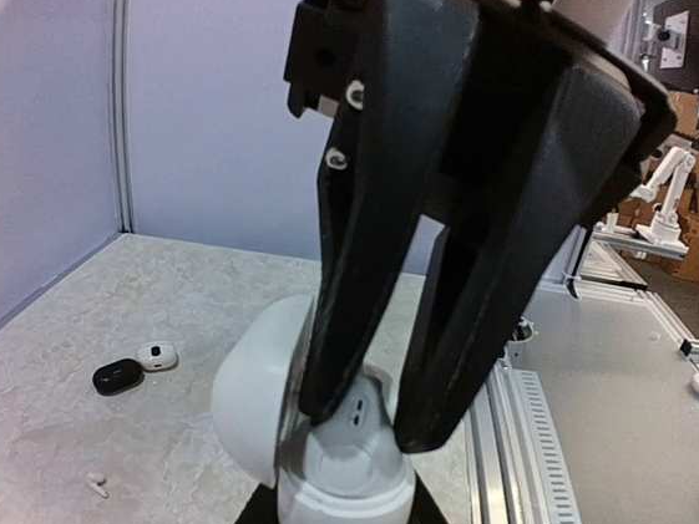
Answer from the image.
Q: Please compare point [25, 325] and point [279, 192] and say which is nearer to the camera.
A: Point [25, 325]
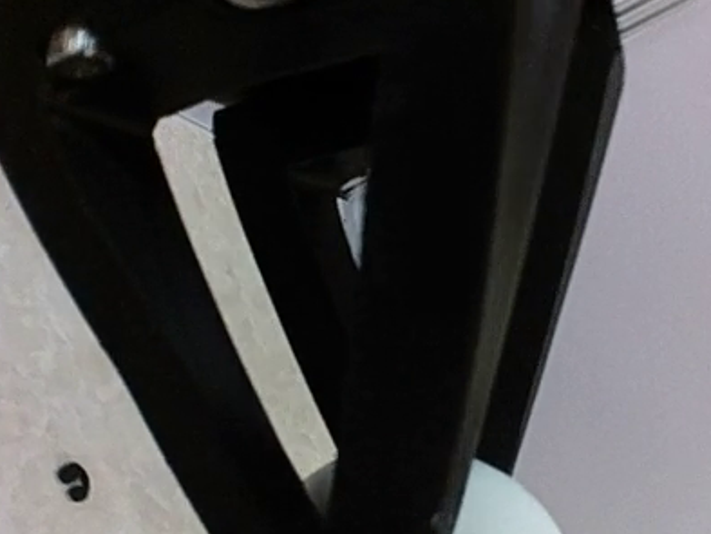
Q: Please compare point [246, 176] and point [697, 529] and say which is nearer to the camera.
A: Point [246, 176]
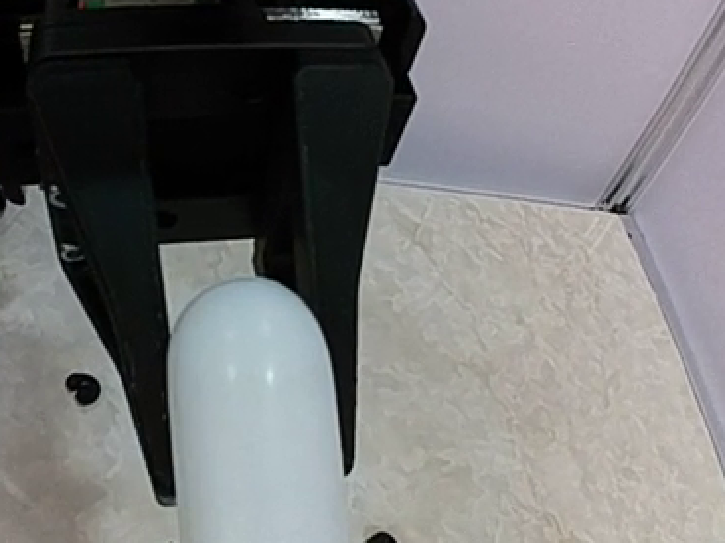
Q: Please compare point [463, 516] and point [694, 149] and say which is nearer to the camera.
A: Point [463, 516]
